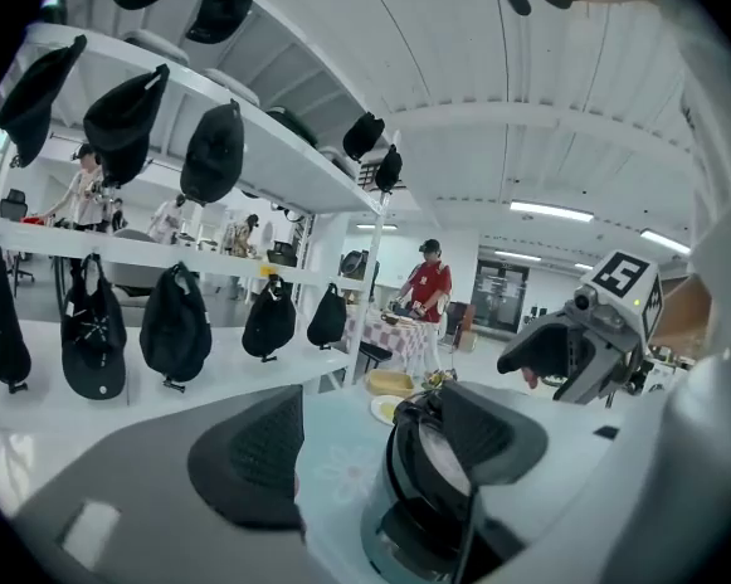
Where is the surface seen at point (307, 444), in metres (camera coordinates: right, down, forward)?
(-0.134, 0.345, 0.353)

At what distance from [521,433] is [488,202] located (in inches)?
153.45

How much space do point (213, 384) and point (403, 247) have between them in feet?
15.045

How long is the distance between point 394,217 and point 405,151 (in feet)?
7.806

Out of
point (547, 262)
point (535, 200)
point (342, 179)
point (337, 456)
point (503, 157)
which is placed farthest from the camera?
point (547, 262)

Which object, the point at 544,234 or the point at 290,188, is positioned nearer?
the point at 290,188

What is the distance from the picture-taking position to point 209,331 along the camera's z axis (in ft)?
1.242

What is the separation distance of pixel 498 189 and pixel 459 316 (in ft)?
8.851

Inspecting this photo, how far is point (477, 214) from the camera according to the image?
337.7 cm

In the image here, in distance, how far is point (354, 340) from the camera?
41.40 inches

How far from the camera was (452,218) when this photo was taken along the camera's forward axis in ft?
12.830

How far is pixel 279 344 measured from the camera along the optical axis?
570 mm

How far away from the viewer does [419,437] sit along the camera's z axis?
0.178 metres

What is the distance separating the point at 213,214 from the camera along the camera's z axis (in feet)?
13.353

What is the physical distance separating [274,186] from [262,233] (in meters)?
3.005

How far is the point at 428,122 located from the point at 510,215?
102.40 inches

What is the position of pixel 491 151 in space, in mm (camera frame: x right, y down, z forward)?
(1506, -1713, 1719)

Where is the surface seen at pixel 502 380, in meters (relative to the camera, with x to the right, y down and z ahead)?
(2.054, 1.346, 2.316)

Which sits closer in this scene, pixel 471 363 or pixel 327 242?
pixel 327 242

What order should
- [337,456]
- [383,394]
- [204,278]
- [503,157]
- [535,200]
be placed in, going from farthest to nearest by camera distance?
1. [204,278]
2. [535,200]
3. [503,157]
4. [383,394]
5. [337,456]

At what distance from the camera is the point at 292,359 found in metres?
0.825

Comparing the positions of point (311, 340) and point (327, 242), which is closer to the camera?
point (311, 340)

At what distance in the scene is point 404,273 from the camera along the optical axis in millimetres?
4553
